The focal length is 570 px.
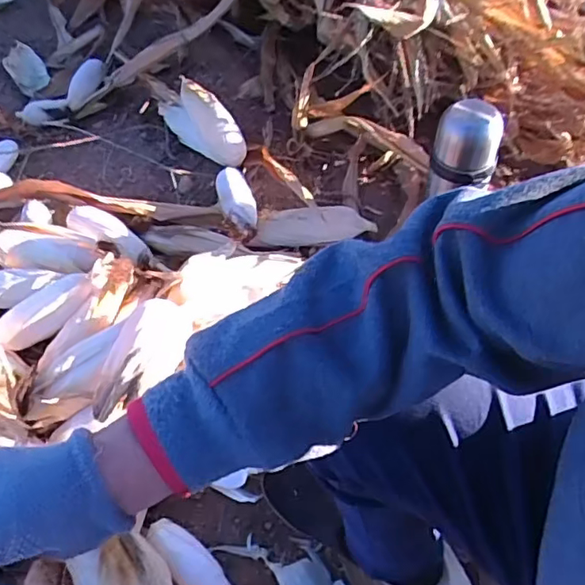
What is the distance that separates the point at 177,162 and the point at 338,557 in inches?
29.78

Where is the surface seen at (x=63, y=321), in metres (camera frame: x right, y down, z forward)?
(-0.324, 0.041, 0.800)

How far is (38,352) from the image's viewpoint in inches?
32.69

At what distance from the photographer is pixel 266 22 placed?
51.35 inches

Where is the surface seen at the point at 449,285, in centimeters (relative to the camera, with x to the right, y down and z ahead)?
(7.7, -0.3, 28.3)

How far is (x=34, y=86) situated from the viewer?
1328 millimetres

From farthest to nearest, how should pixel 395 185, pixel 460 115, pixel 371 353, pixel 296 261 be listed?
pixel 395 185 → pixel 296 261 → pixel 460 115 → pixel 371 353

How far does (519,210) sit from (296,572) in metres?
0.561

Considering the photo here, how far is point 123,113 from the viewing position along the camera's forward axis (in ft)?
4.127

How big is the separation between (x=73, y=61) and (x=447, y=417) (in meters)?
1.299

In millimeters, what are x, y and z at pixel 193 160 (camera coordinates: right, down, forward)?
(-192, -254, 1091)

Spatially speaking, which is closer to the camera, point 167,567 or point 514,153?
point 167,567

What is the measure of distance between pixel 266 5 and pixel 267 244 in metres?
0.628

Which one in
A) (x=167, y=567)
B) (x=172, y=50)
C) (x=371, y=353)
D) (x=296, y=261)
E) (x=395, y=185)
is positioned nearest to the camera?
(x=371, y=353)

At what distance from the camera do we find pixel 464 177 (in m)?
0.861

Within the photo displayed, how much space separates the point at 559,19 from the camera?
1.248 metres

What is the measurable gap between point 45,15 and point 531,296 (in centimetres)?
167.1

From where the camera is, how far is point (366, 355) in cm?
30.6

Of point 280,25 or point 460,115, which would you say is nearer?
point 460,115

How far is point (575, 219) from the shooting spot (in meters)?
0.250

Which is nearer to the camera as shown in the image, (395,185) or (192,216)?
(192,216)

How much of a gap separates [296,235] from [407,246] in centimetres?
66.5

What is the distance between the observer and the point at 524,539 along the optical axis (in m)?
0.407
